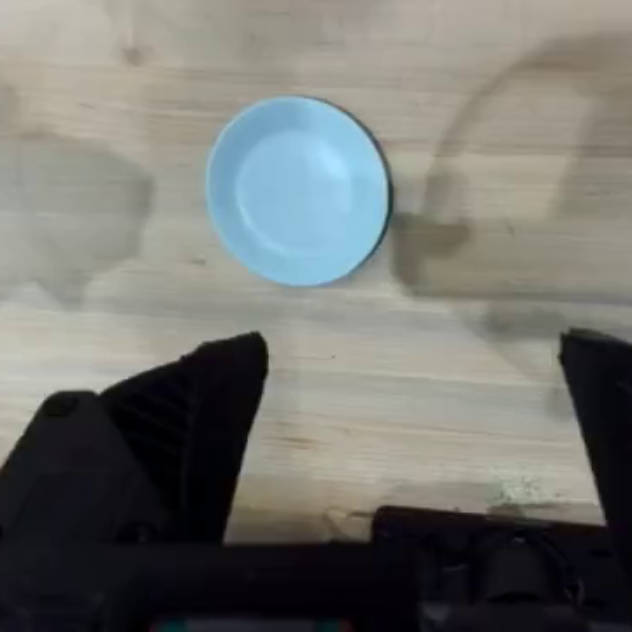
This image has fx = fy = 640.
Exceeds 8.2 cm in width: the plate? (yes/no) yes
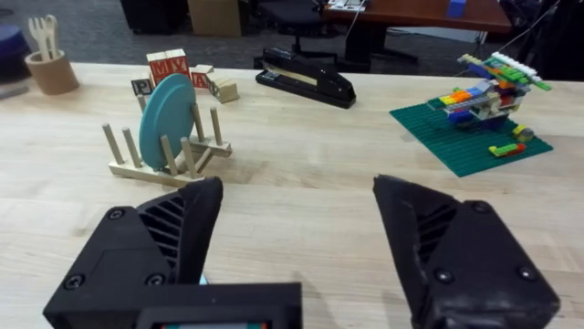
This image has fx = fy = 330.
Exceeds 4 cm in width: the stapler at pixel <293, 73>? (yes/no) yes
